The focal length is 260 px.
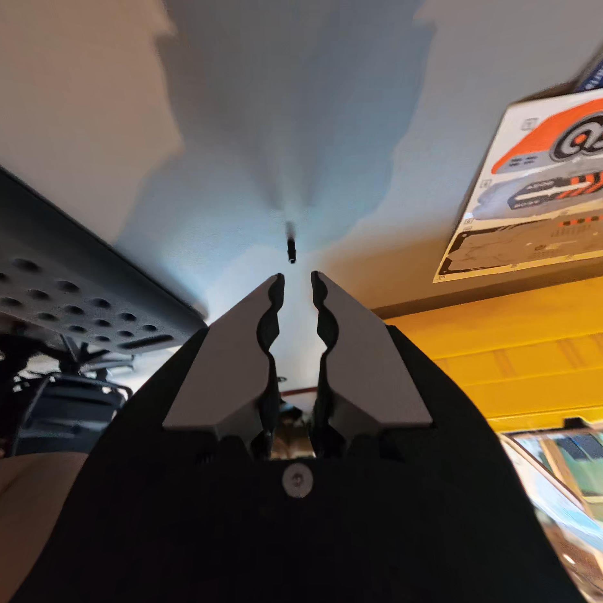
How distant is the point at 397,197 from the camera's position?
0.144 m

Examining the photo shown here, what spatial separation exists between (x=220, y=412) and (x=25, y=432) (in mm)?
1700

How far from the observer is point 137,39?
8.4cm

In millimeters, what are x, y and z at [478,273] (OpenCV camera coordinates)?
(145, -23, 212)

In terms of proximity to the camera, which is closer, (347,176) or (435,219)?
(347,176)

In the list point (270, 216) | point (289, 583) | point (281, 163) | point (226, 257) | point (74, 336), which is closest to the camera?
point (289, 583)

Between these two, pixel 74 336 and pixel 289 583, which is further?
pixel 74 336

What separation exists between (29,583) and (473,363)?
0.258 meters

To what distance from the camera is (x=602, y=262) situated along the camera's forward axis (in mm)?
210

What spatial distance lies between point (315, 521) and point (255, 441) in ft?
0.605

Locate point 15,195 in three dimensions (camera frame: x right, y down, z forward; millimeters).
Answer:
(-130, -49, 118)

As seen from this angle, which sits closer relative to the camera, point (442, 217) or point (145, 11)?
point (145, 11)

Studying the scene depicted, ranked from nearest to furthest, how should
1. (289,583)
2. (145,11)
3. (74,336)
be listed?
(289,583)
(145,11)
(74,336)

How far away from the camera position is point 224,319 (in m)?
0.099

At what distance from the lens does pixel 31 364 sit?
67.53 inches

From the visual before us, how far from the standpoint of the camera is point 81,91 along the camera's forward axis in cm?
9.4

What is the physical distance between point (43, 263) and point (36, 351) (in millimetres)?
2089

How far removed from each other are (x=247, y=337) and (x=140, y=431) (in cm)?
3.9

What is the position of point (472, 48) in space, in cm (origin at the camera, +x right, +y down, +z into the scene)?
(6.1, -9.0, 9.2)

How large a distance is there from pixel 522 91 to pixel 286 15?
97 millimetres

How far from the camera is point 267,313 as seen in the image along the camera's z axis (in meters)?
0.103

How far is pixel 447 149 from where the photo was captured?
123 mm

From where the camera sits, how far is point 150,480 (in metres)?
0.054
